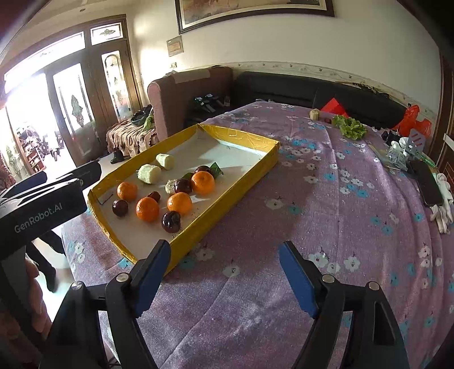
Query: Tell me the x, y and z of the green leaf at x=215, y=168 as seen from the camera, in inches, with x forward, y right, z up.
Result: (12.2, -0.6, 1.9)
